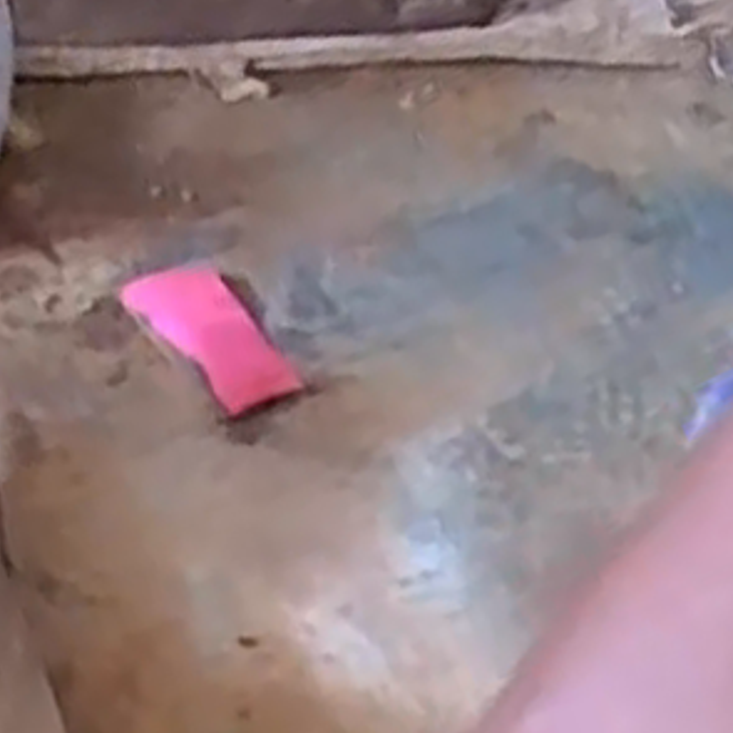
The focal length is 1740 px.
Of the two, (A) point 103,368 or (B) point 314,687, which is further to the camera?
(A) point 103,368

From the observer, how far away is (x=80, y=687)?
634 millimetres

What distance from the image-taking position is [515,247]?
2.804 feet

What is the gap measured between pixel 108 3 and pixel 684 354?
0.386m

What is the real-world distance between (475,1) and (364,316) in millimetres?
258

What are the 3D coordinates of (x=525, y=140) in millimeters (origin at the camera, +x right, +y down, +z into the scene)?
(83, -119, 924)

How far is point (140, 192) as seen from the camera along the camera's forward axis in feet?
2.903

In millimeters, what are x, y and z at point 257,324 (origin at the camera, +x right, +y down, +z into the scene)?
(-51, -20, 803)

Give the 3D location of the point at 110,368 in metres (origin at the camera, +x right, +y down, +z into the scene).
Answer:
(-0.115, 0.001, 0.780)

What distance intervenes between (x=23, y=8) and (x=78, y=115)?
0.262 feet

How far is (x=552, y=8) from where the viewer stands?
1023 mm

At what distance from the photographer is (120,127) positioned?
0.932 m

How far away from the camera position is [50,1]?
966 mm

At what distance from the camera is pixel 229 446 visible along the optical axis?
0.746 meters

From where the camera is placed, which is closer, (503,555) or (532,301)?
(503,555)

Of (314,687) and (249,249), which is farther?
(249,249)

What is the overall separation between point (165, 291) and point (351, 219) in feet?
0.362

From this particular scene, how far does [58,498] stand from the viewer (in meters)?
0.713

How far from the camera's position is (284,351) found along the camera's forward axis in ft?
2.594

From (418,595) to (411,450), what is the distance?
0.081 m

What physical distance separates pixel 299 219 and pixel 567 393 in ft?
0.580
